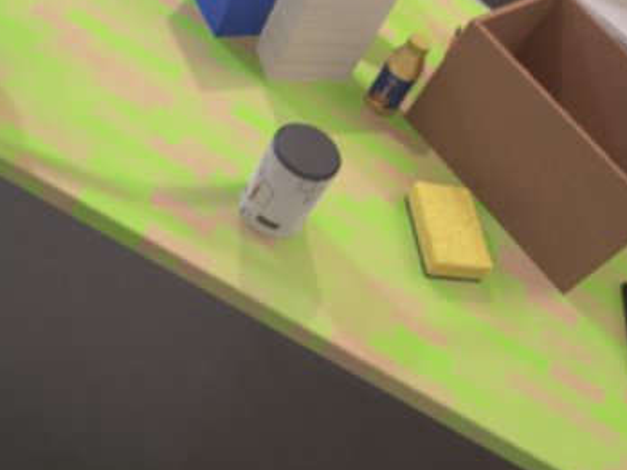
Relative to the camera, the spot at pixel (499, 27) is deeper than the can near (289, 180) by 21.9 cm.
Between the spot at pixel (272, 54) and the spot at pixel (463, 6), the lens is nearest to the spot at pixel (272, 54).
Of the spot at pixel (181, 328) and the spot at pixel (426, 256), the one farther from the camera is the spot at pixel (181, 328).
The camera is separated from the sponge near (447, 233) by 104.0 cm.
